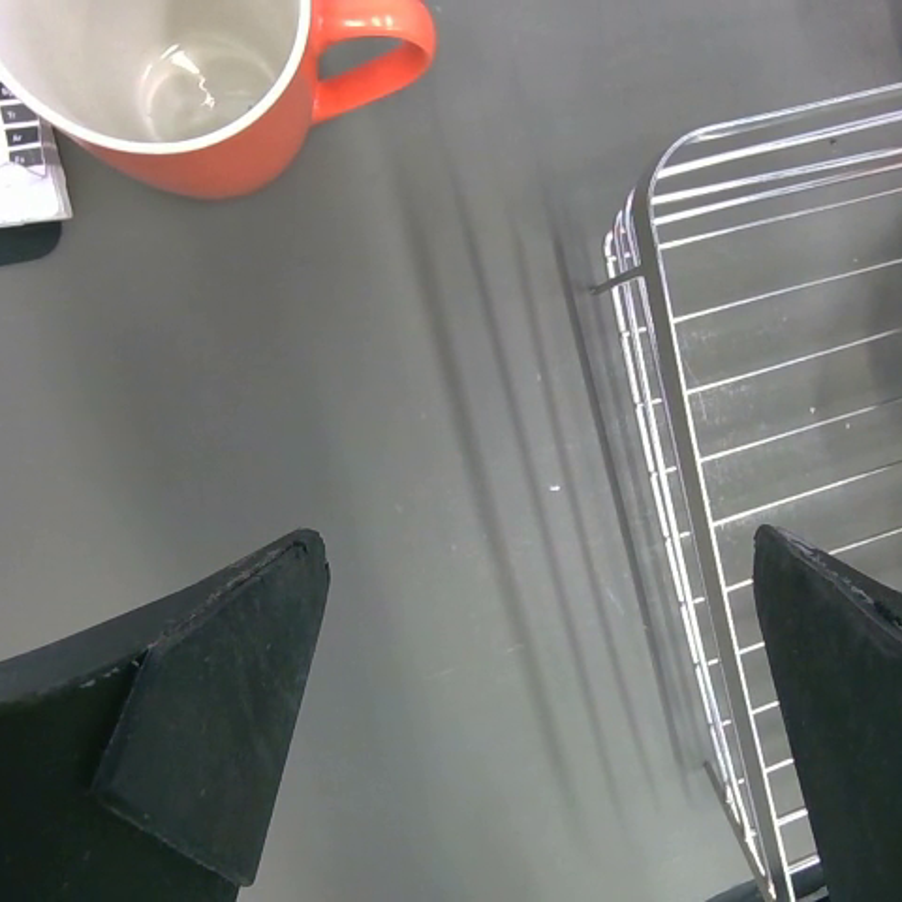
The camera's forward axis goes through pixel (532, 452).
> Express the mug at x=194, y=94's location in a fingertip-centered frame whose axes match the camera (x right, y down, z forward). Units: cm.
[-12.8, -15.4, 12.4]
